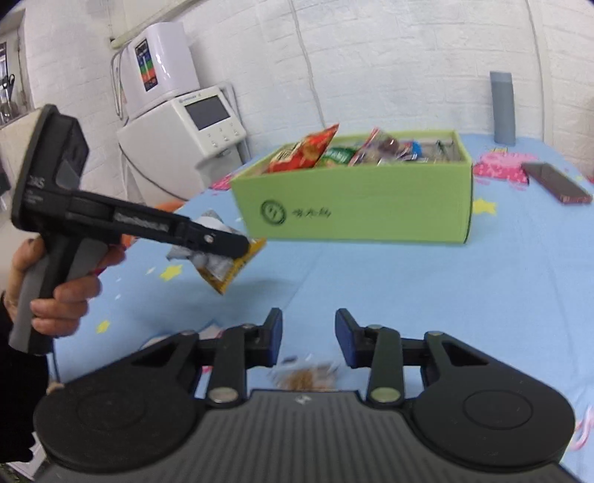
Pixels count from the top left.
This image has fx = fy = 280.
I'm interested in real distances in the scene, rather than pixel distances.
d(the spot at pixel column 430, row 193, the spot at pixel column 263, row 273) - 7.8in
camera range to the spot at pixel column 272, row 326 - 4.0in
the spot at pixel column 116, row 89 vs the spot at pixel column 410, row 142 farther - The spot at pixel column 116, row 89
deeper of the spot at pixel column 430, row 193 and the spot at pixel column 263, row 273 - The spot at pixel column 263, row 273
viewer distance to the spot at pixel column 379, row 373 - 2.6in
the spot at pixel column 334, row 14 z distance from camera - 22.0in
